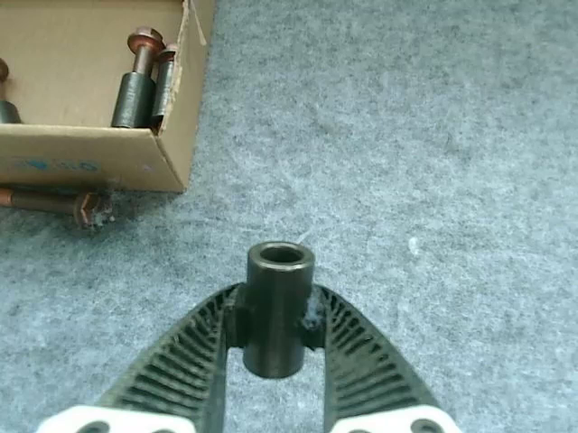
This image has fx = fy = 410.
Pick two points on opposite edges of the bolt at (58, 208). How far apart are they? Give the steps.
Real size ≈ 5.4 cm
Edges: (8, 206), (111, 211)
Size in the image = √((111 − 8)² + (211 − 206)²) = 103 px
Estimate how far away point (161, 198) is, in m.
0.211
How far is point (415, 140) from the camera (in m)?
0.224
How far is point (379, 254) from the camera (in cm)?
20.0
